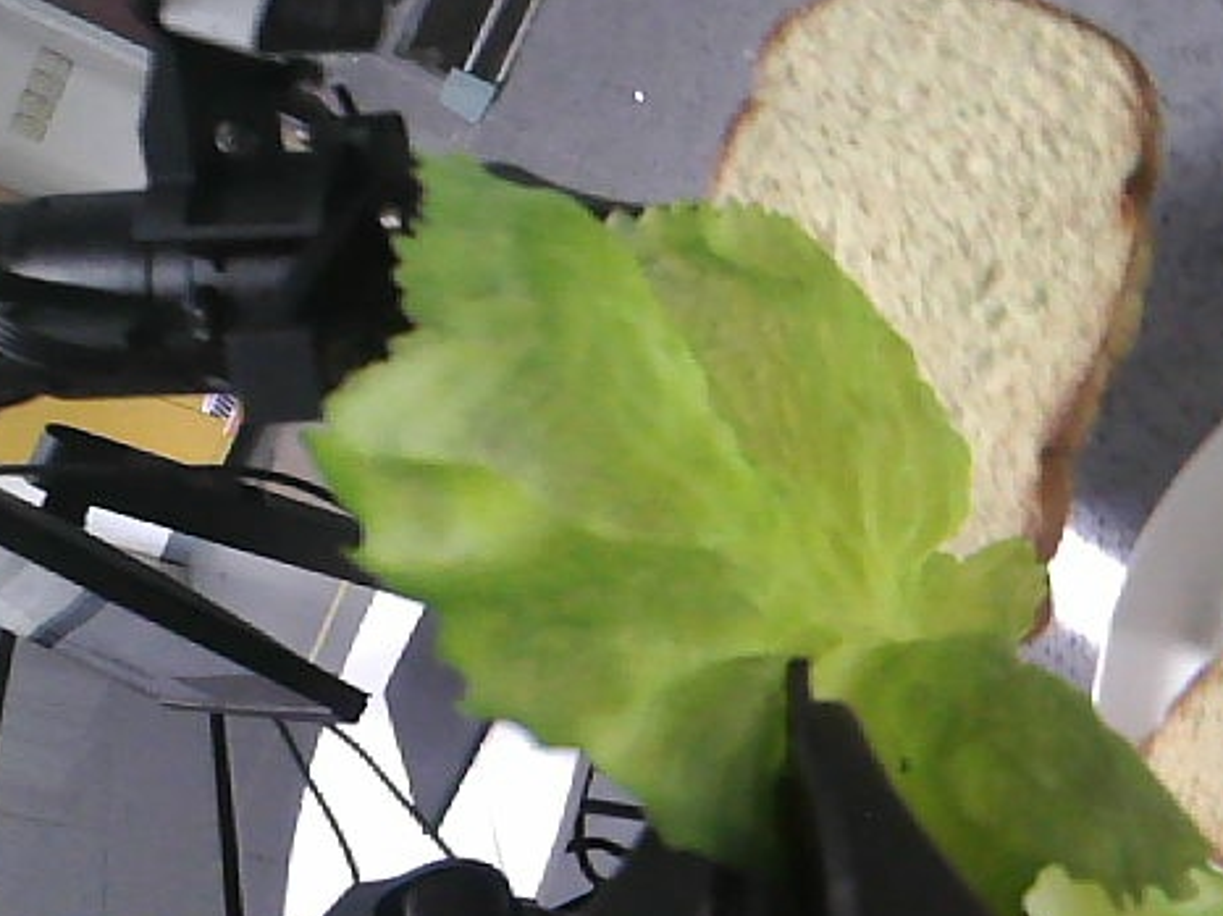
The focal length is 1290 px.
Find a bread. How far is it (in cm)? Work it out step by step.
Position in the image: (959, 135)
Opposite edges: (717, 172), (1135, 326)
Span in the image = √((1135 − 717)² + (326 − 172)²) = 445 px
True span ≈ 10.8 cm
Depth = focal length × true span / span in the image = 1290 × 10.8 / 445 = 31.3 cm
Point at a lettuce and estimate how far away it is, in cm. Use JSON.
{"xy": [649, 452], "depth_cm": 10.9}
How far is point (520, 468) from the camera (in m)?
0.103
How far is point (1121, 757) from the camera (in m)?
0.132
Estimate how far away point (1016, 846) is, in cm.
12.5
